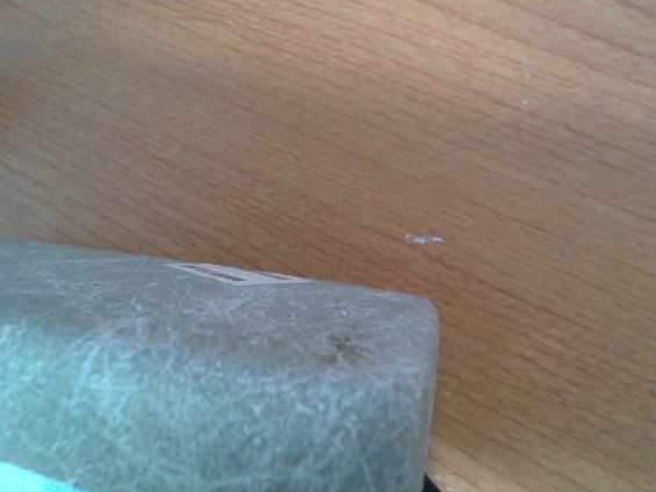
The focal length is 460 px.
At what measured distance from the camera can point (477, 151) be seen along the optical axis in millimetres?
119

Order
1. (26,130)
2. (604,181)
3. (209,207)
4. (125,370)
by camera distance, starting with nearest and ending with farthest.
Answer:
1. (125,370)
2. (604,181)
3. (209,207)
4. (26,130)

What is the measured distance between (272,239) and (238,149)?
30 mm

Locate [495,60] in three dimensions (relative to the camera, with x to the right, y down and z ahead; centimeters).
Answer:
(4.5, -5.0, 12.0)

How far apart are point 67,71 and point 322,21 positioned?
92mm

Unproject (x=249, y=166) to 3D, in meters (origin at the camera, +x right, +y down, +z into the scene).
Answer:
(-0.023, -0.024, 0.136)

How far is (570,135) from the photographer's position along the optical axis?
11.3 centimetres

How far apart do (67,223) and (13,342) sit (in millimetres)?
117

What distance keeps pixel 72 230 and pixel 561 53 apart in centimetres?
15.5

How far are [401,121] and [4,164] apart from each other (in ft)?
0.459

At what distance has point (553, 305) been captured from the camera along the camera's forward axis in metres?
0.111

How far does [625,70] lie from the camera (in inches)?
4.37

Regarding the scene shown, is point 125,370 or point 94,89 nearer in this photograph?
point 125,370

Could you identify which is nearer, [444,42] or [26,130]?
[444,42]

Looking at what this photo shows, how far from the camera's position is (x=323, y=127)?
13.1 cm

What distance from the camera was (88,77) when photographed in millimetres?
155

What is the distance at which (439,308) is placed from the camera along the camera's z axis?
118 mm

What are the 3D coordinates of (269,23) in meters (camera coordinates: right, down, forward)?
(-0.018, -0.068, 0.138)

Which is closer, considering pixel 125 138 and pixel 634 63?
pixel 634 63

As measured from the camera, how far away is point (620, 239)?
0.354ft

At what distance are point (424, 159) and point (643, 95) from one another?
5.5 cm

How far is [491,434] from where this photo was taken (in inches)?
4.40

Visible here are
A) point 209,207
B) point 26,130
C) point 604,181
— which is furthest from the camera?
point 26,130
